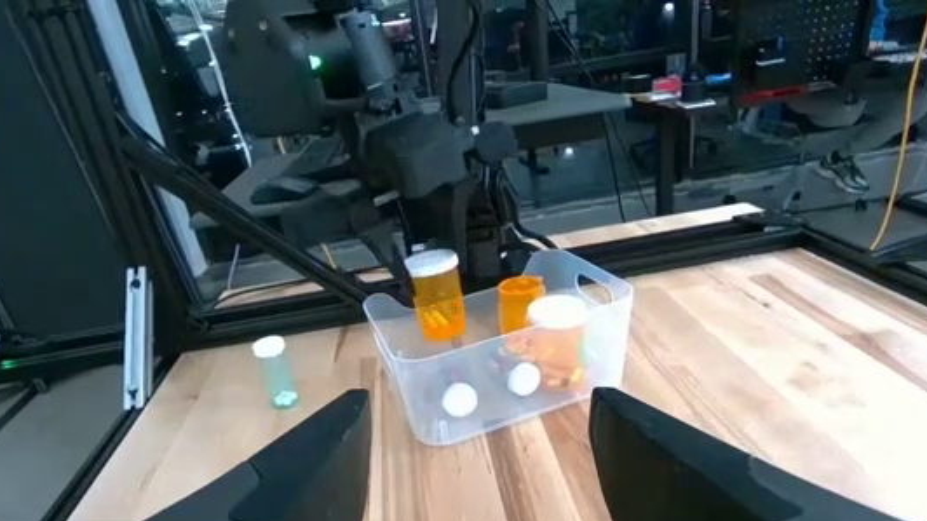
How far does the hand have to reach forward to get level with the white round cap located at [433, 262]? approx. 0.332 m
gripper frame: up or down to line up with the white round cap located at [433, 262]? down
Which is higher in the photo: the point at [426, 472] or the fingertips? the fingertips
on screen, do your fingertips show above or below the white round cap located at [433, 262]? below
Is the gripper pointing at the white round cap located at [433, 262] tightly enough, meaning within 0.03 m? no
